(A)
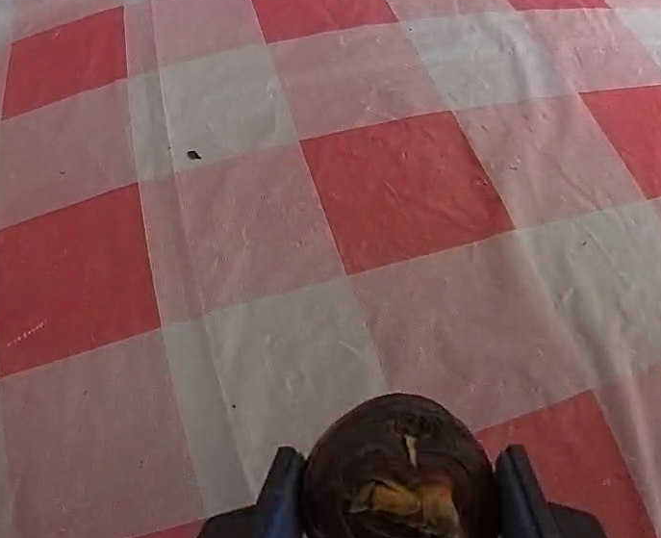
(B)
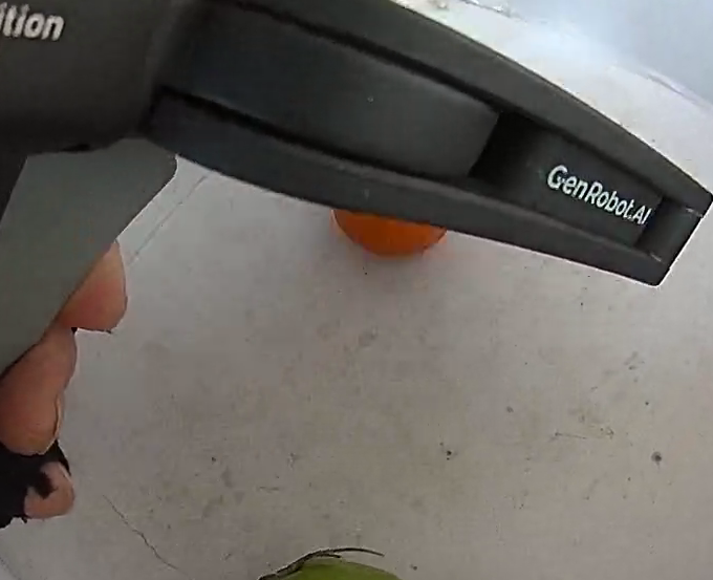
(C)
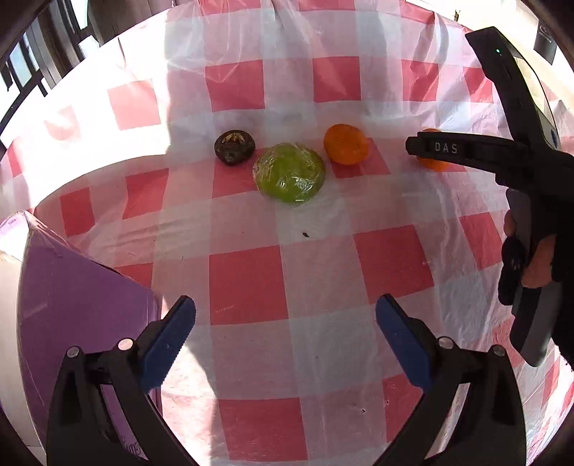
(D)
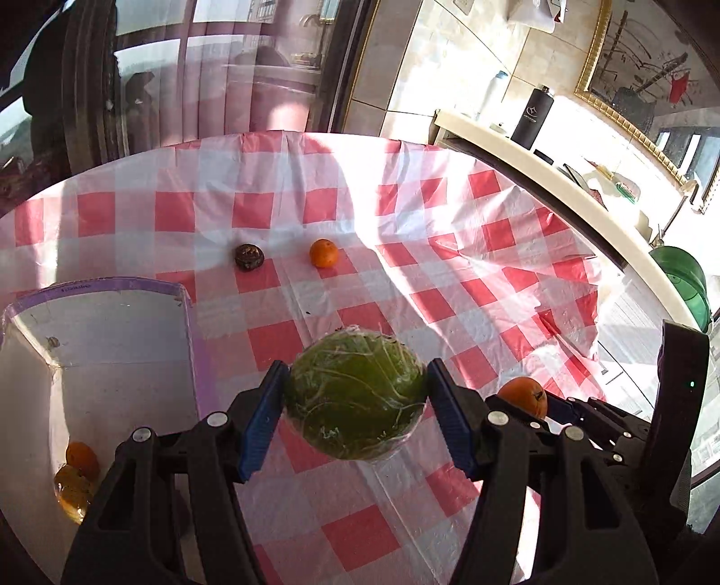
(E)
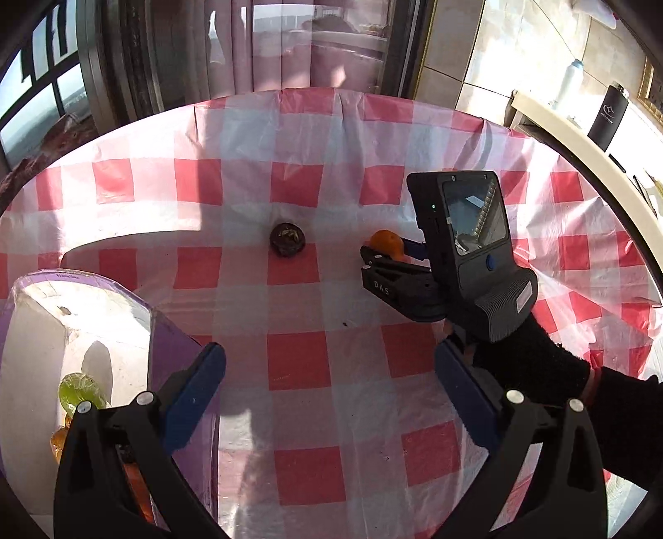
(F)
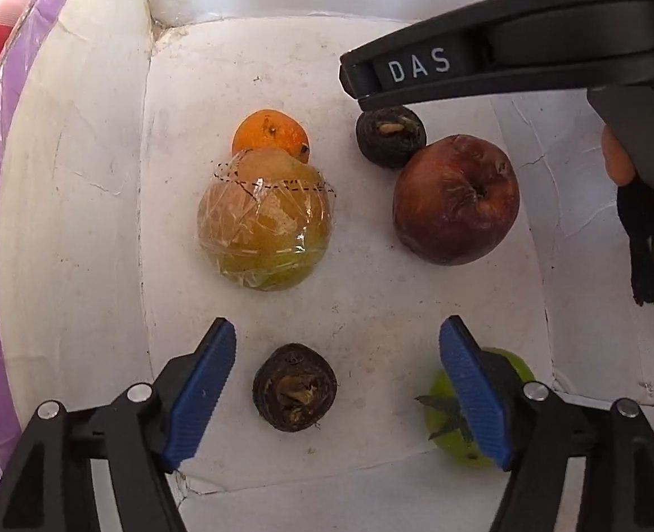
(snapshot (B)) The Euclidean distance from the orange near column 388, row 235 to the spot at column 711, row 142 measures 13.3 cm.
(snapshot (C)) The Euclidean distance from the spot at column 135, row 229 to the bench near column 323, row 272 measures 18.5 cm.
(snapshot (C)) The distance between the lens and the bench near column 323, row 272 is 15.4 cm.
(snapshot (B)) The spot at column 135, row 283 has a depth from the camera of 23.0 cm.
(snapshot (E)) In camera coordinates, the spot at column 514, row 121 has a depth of 42.3 cm.
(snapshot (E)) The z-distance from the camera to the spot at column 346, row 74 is 43.3 cm.
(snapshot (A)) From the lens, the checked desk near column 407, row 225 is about 18.5 cm away.
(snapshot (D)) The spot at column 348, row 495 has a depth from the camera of 20.8 cm.
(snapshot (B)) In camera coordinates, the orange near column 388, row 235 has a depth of 21.0 cm.
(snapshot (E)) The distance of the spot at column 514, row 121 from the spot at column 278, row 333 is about 68.8 cm.
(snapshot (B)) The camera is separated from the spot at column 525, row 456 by 17.9 cm.
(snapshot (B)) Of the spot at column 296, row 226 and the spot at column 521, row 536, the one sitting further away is the spot at column 296, row 226.
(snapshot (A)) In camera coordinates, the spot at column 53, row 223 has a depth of 18.7 cm.
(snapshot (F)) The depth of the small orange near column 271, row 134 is 14.9 cm.
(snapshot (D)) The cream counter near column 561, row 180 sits 47.6 cm from the camera.
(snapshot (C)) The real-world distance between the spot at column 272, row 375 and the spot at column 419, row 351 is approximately 9.9 cm.
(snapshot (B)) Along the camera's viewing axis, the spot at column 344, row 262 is 22.0 cm out.
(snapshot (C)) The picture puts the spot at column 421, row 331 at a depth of 7.2 cm.
